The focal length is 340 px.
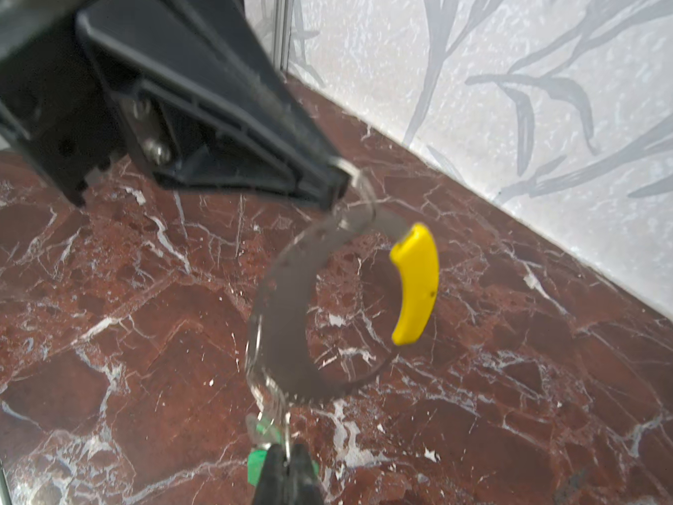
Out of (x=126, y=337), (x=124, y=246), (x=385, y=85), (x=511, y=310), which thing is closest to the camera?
(x=126, y=337)

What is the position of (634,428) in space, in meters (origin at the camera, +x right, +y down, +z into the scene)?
(0.311, 0.176, 0.411)

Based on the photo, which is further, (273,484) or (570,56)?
(570,56)

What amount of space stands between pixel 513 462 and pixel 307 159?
1.251 ft

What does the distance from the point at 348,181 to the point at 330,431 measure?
29.2 cm

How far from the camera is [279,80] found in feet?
0.322

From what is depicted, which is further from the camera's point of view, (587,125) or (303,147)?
(587,125)

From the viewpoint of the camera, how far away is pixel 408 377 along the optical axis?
386mm

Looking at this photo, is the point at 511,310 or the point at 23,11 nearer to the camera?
the point at 23,11

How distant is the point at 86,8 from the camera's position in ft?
0.264

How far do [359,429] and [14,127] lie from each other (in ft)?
1.118

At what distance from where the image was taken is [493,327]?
0.456 metres

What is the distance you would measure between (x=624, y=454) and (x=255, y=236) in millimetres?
464

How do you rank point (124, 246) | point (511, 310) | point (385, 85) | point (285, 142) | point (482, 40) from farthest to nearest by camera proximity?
point (385, 85)
point (482, 40)
point (511, 310)
point (124, 246)
point (285, 142)

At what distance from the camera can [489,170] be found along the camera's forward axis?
0.650m

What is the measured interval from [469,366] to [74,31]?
0.434 m

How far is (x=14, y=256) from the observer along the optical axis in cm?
36.5

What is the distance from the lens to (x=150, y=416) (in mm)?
295

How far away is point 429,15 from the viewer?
612 millimetres

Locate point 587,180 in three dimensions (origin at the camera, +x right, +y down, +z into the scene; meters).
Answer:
(0.358, -0.097, 0.565)

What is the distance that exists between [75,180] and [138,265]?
33.3 centimetres

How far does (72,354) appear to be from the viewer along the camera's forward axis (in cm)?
31.2

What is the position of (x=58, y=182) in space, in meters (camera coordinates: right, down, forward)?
(-0.095, -0.023, 0.102)
